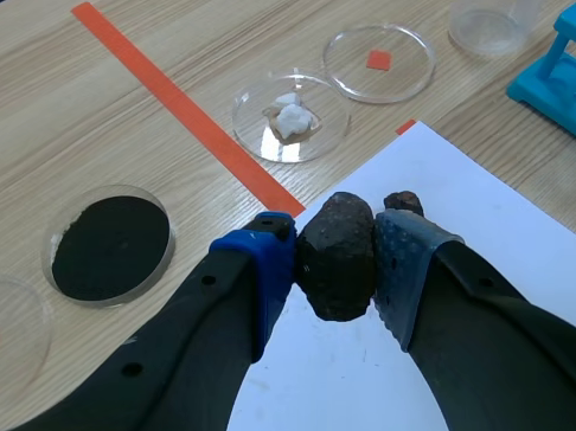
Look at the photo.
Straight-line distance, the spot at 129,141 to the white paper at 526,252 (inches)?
11.9 inches
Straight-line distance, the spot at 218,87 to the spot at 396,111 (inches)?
5.8 inches
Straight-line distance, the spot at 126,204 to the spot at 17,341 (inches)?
4.4 inches
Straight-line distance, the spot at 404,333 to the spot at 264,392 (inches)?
6.7 inches
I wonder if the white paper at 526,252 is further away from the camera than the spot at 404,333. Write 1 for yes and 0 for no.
1
